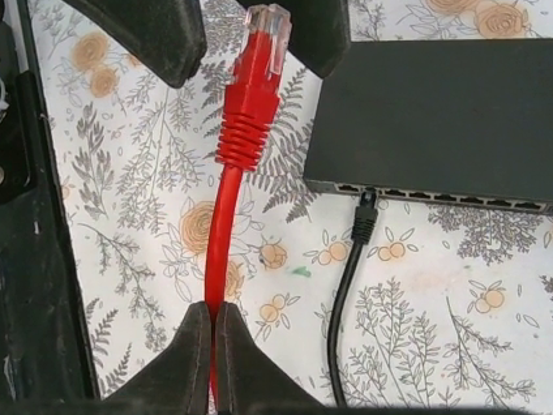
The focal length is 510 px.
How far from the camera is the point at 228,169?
5.48 inches

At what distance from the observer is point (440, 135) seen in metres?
0.319

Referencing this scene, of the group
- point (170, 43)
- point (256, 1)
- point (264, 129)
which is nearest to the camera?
point (170, 43)

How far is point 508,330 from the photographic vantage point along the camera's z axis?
0.977ft

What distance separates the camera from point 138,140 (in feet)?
1.358

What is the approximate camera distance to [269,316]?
33.8 cm

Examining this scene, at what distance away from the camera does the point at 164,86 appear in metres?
0.424

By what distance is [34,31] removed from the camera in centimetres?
49.2

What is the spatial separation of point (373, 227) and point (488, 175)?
0.232ft

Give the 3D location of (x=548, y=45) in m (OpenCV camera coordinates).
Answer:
(0.155, -0.092, 0.319)

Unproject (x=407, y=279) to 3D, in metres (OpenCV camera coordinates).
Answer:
(0.080, 0.045, 0.322)

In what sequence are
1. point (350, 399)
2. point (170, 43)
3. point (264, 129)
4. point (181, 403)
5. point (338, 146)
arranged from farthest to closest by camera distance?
point (338, 146) → point (350, 399) → point (264, 129) → point (170, 43) → point (181, 403)

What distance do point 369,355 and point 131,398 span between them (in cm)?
25.7

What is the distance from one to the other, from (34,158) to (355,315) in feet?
1.020

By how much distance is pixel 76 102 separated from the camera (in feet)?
1.467

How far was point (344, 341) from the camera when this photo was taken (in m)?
0.320

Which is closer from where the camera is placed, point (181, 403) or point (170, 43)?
point (181, 403)

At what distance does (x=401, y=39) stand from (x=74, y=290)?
0.999ft

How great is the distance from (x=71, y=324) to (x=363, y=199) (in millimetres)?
238

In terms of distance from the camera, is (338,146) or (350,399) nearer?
(350,399)

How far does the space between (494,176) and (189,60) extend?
0.239 m

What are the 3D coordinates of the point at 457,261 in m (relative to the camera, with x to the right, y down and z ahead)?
(0.107, 0.033, 0.317)
